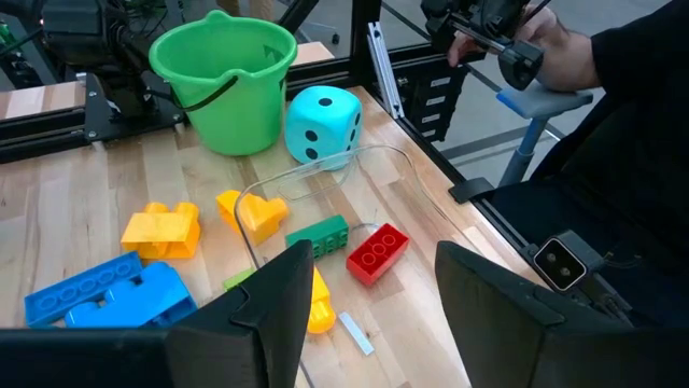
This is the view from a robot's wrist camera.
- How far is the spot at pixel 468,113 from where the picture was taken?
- roughly 207.8 centimeters
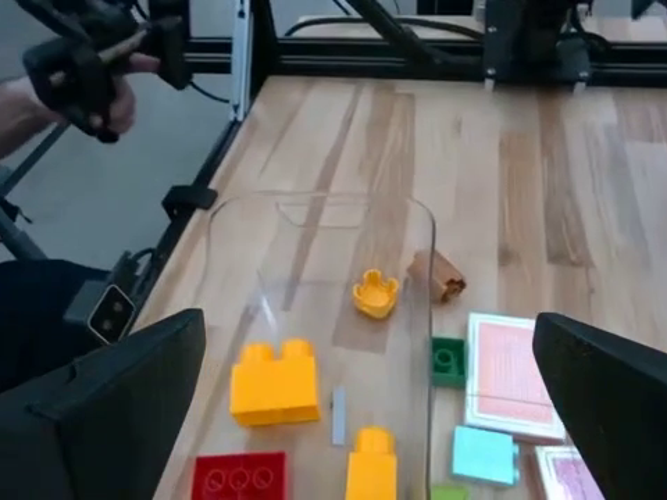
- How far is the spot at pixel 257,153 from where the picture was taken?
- roughly 55.7 centimeters
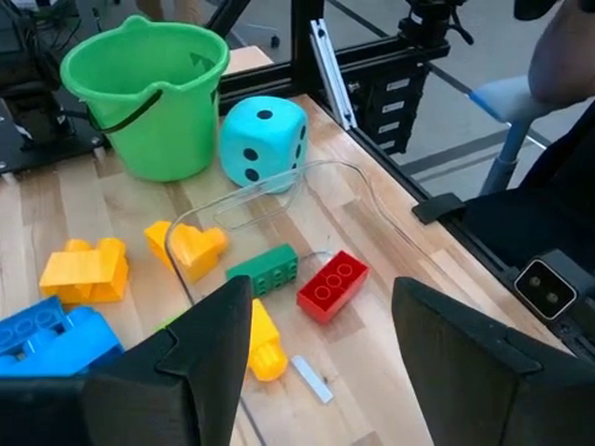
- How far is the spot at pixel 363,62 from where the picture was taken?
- roughly 65.1 centimeters
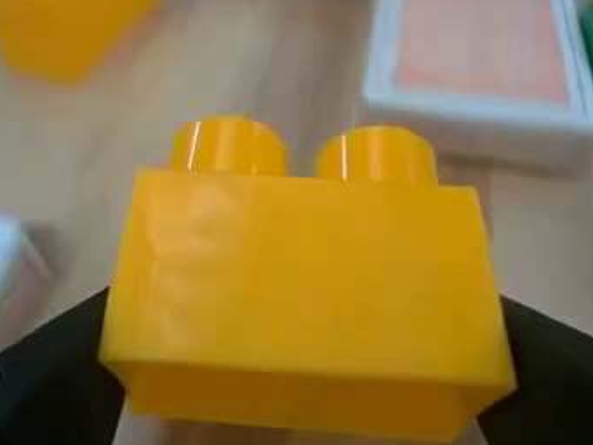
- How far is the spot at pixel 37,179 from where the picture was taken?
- roughly 16.9 centimeters
